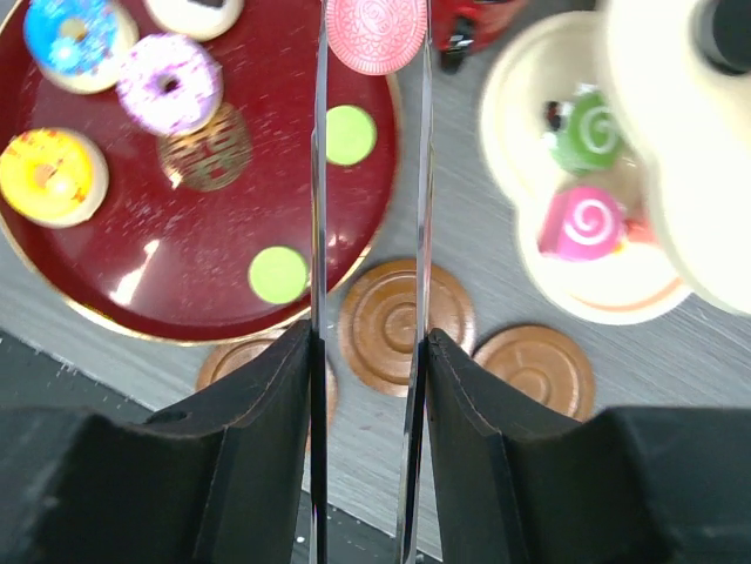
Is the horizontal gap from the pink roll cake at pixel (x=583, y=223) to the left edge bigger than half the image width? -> Yes.
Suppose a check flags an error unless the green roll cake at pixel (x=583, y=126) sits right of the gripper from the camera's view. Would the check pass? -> Yes.
